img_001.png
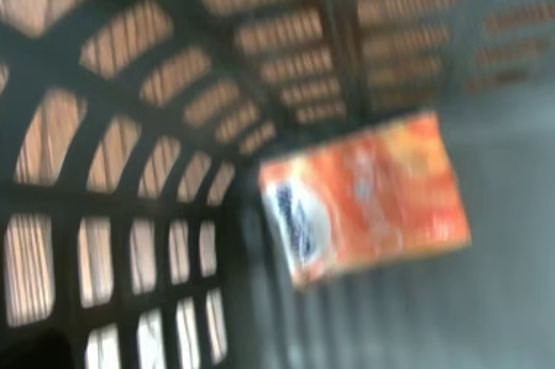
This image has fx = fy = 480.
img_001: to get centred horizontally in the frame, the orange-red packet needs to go left.
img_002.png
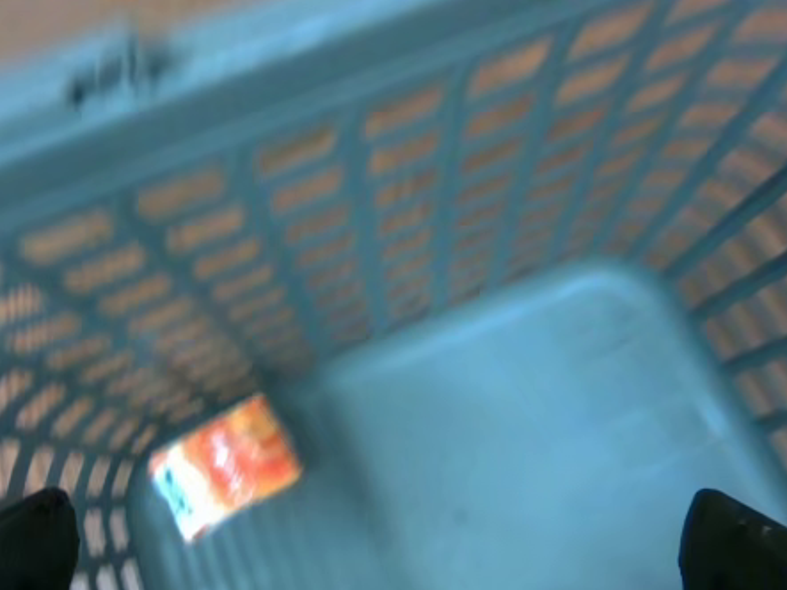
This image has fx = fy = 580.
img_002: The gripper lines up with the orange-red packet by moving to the left.
